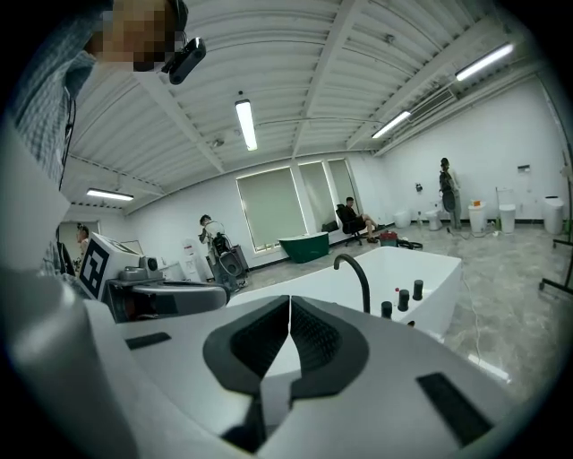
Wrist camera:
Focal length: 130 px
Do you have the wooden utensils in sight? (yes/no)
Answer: no
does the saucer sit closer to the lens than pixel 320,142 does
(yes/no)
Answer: no saucer in this image
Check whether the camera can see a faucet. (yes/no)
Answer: yes
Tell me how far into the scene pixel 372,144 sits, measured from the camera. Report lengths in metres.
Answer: 3.72
